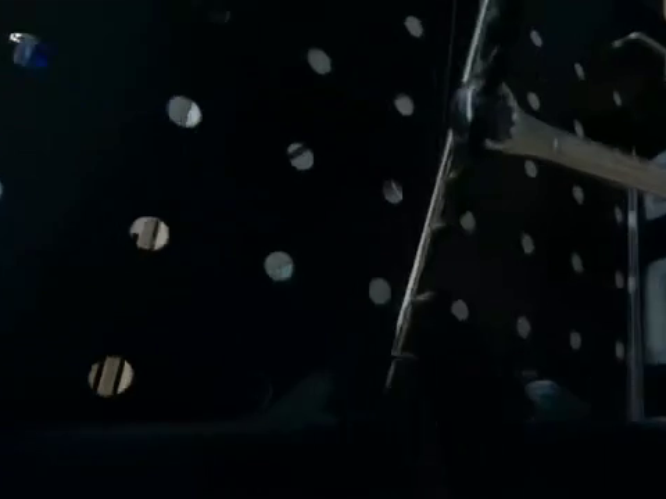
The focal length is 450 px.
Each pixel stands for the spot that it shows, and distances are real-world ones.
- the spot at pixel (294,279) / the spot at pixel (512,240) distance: 0.091 meters
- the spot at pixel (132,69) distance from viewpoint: 0.110 meters
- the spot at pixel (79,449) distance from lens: 0.038 meters
